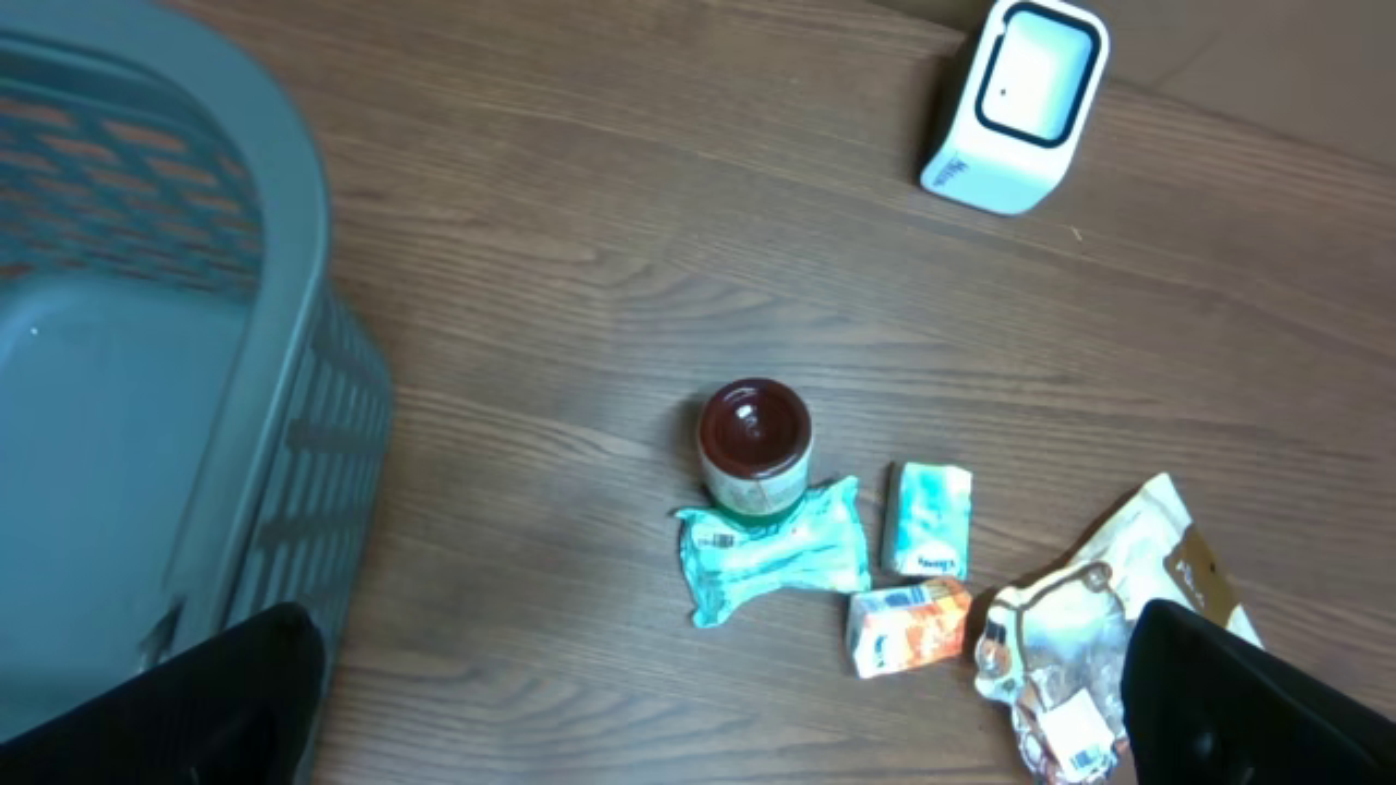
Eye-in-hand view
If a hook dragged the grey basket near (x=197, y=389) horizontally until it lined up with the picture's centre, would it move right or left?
Right.
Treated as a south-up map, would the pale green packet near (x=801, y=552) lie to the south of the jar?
No.
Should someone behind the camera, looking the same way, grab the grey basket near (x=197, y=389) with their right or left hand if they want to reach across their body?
Right.
